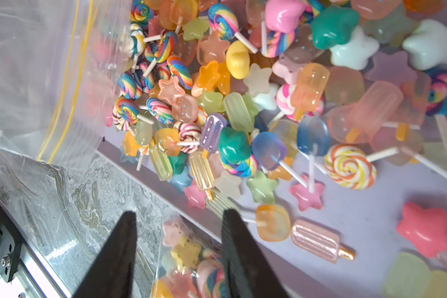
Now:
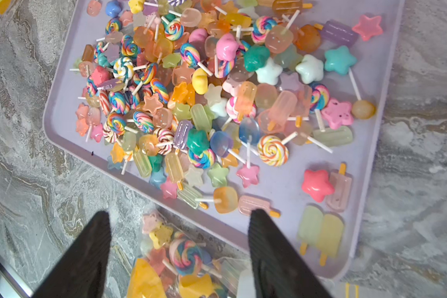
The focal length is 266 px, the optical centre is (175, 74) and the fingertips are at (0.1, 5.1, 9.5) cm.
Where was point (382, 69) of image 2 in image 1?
out of view
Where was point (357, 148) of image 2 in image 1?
out of view
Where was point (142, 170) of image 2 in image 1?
[161, 171]
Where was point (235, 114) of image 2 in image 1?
[291, 108]
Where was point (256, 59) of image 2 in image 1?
[333, 29]
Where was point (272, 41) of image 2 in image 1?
out of view
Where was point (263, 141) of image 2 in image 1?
[336, 153]
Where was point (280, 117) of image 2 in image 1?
[368, 122]
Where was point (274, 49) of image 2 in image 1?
[368, 11]
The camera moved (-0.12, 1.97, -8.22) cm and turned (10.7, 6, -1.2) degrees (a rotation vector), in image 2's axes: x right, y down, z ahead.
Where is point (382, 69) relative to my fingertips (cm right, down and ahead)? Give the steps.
In image 1: out of view, so can't triangulate
Depth by eye ≈ 21.3 cm
Right of the camera = (x − centre x) × depth ÷ focal length = (382 − 175) × 21.3 ÷ 266 = 16.6 cm
Down from the camera = (y − centre y) × depth ÷ focal length = (69 − 74) × 21.3 ÷ 266 = -0.4 cm
From the fingertips = (right, down, depth) − fingertips = (16.6, -0.4, 21.3) − (0.1, 5.1, 9.5) = (16.5, -5.5, 11.8) cm
Would closing now pinch that exact spot? no
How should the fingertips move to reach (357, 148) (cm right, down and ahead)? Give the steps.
In image 1: out of view, so can't triangulate
Depth by eye ≈ 21.2 cm
Right of the camera ≈ 14.5 cm
Down from the camera ≈ 5.5 cm
From the fingertips = (right, down, depth) − fingertips = (14.5, 5.5, 21.2) − (0.1, 5.1, 9.5) = (14.4, 0.4, 11.7) cm
Would closing now pinch that exact spot? no
